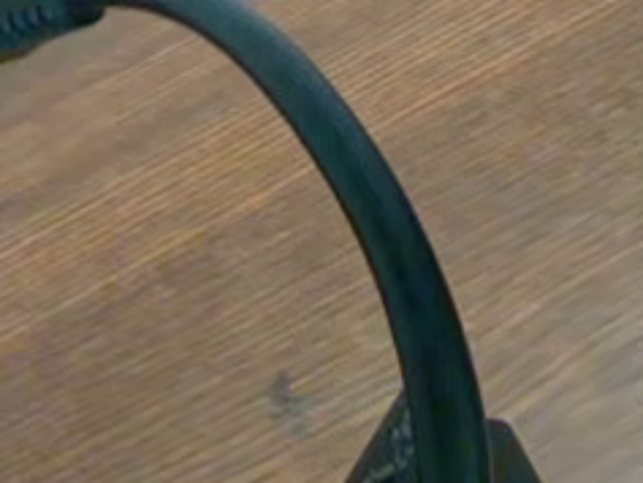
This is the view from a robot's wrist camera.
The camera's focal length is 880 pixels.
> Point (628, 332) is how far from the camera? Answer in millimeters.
Roughly 261 mm.
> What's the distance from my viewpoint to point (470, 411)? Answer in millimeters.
75 mm, roughly.
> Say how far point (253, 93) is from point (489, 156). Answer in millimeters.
~78 mm
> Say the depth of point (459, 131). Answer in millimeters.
Its depth is about 276 mm.
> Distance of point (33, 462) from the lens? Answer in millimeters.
Depth: 272 mm.
